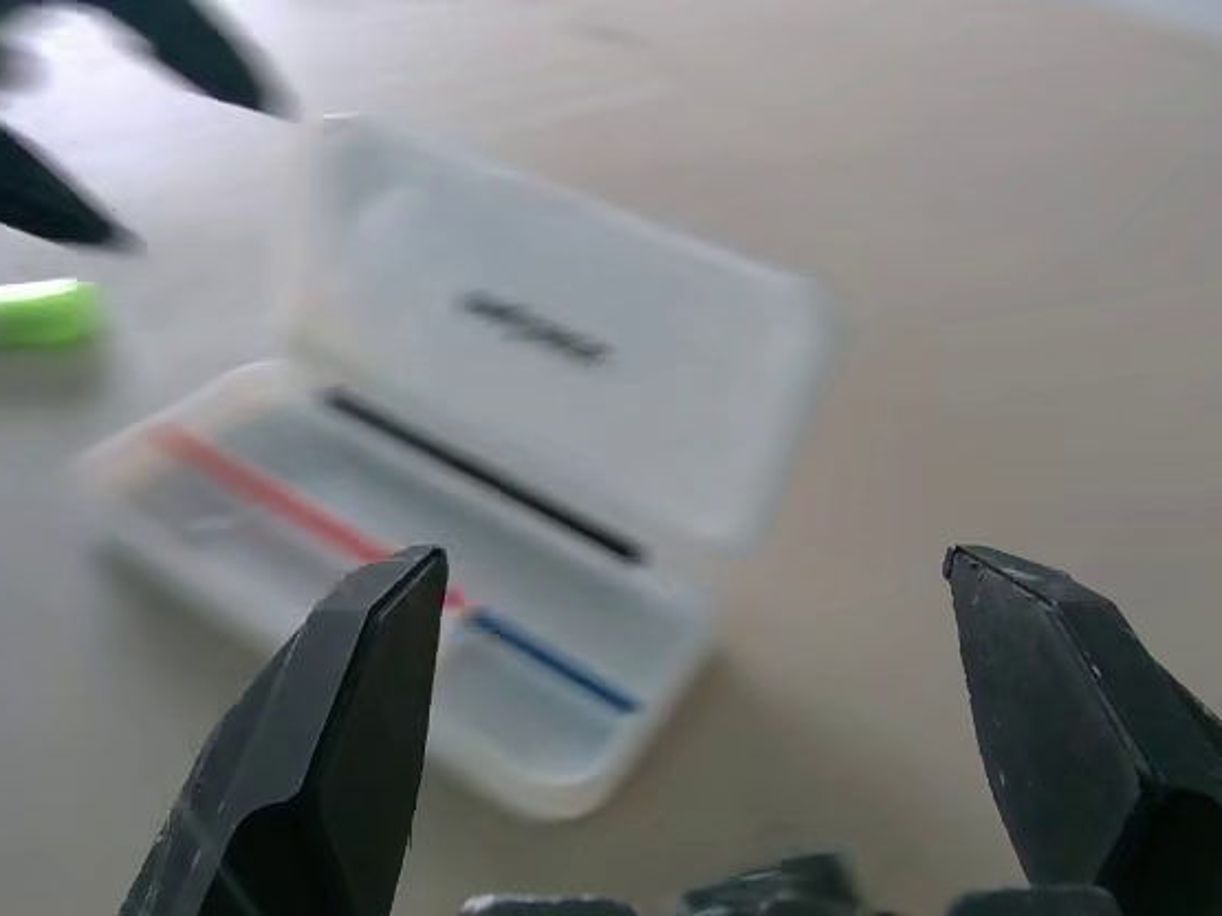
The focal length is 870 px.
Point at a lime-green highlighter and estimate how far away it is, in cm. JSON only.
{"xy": [47, 313], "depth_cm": 34.2}
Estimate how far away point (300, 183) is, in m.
0.459
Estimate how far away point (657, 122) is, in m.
0.555
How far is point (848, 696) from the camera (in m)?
0.252
